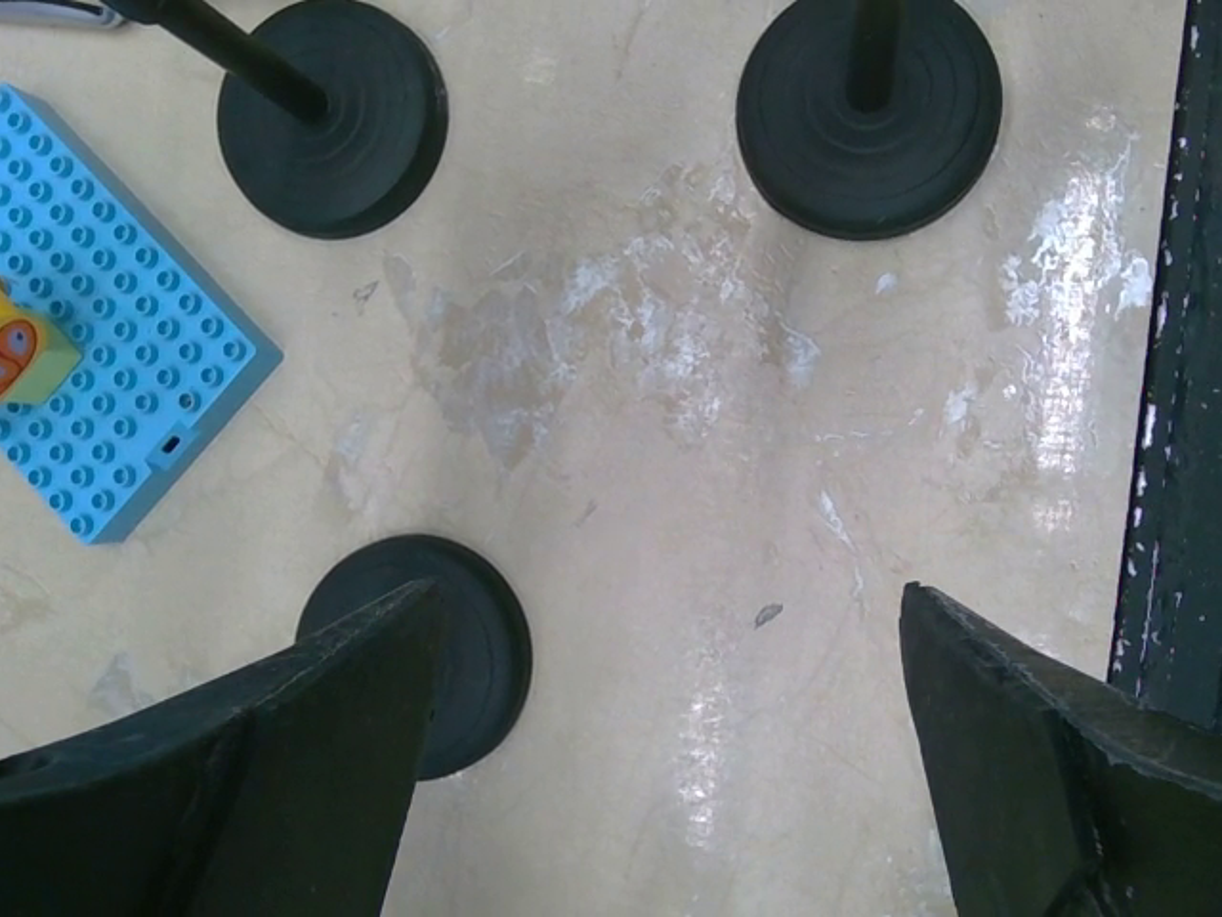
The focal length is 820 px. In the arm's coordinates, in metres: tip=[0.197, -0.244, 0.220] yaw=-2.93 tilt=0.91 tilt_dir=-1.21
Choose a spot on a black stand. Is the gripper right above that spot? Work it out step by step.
Black stand: pixel (867, 96)
Where the gripper would land: (779, 548)
Offset right in the image ≈ 0.038 m
Offset up in the image ≈ 0.182 m
Image right, in the arm's axes = (cos(yaw), sin(yaw)) = (cos(-2.93), sin(-2.93)) = (-0.978, -0.210)
Image up, in the arm's axes = (-sin(yaw), cos(yaw)) = (0.210, -0.978)
Move = offset right × image right + offset up × image up = 0.038 × (-0.978, -0.210) + 0.182 × (0.210, -0.978) = (0.001, -0.186) m
Goal = tip + move = (0.197, -0.244) + (0.001, -0.186) = (0.198, -0.430) m
Distance to move = √(0.001² + (-0.186)²) = 0.186 m
Lined up (within 0.02 m)? 0.186 ≥ 0.02, so no
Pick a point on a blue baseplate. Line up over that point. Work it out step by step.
Blue baseplate: pixel (31, 214)
Where the gripper would land: (779, 548)
Offset right in the image ≈ -0.355 m
Offset up in the image ≈ 0.153 m
Image right, in the arm's axes = (cos(yaw), sin(yaw)) = (cos(-2.93), sin(-2.93)) = (-0.978, -0.210)
Image up, in the arm's axes = (-sin(yaw), cos(yaw)) = (0.210, -0.978)
Move = offset right × image right + offset up × image up = -0.355 × (-0.978, -0.210) + 0.153 × (0.210, -0.978) = (0.379, -0.075) m
Goal = tip + move = (0.197, -0.244) + (0.379, -0.075) = (0.576, -0.319) m
Distance to move = √(0.379² + (-0.075)²) = 0.386 m
Lined up to begin with (within 0.02 m)? 0.386 ≥ 0.02, so no
